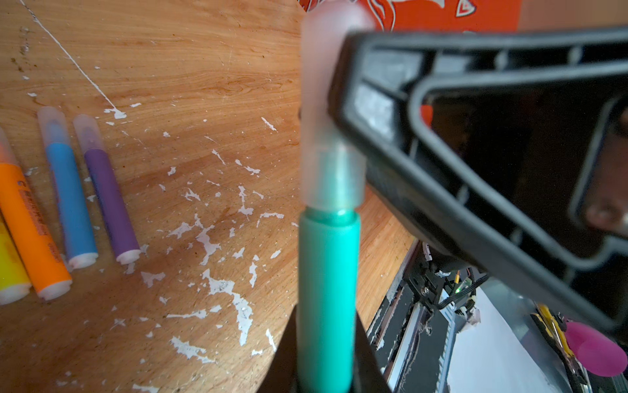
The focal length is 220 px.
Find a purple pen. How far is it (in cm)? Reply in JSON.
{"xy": [125, 246], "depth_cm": 17.3}
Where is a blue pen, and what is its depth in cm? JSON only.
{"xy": [81, 251], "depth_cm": 15.9}
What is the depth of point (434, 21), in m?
0.54
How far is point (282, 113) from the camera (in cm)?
37.2
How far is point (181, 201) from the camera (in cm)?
22.3
